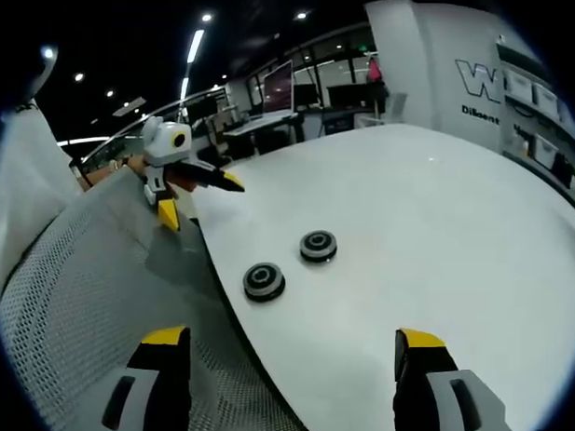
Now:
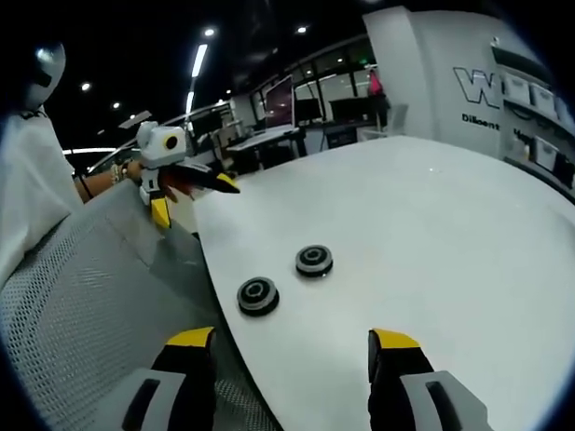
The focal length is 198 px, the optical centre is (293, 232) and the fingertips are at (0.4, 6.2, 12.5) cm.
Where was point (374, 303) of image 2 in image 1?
[377, 290]
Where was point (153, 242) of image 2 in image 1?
[150, 228]
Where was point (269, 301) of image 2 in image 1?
[276, 287]
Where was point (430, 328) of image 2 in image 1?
[433, 319]
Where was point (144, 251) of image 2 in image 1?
[146, 240]
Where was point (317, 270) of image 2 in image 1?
[321, 255]
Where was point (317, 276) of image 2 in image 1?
[321, 261]
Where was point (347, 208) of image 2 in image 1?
[348, 194]
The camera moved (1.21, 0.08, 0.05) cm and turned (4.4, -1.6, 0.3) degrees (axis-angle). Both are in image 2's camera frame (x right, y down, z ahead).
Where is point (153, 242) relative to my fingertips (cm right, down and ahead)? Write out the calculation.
In image 1: (150, 228)
Lens distortion: too large to triangulate
Depth: about 23.4 cm
Right of the camera: about -20.3 cm
Down from the camera: about 1.4 cm
Offset = (right, down, depth) - fingertips = (-20.3, 1.4, 23.4) - (0.4, 6.2, 12.5) = (-20.7, -4.8, 10.9) cm
Between the fingers? no
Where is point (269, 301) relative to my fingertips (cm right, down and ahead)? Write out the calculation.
In image 1: (276, 287)
Lens distortion: small
Without the rotation = (276, 287) rotated by (-4.4, 1.6, -0.3) degrees = (282, 304)
Disparity in x = 282 - 269 = 13 px
Pixels from centre = 282 - 293 = -11 px
Depth = (focal length * move right - pixels from centre * move ahead) / disparity = (198 * 1.21 - (-11) * 0.05) / 13 = (239.58 - (-0.55)) / 13 = 240.13 / 13 = 18.5 cm
Right of the camera: about -2.3 cm
Down from the camera: about 6.8 cm
Offset = (right, down, depth) - fingertips = (-2.3, 6.8, 18.5) - (0.4, 6.2, 12.5) = (-2.7, 0.6, 6.0) cm
Between the fingers? no
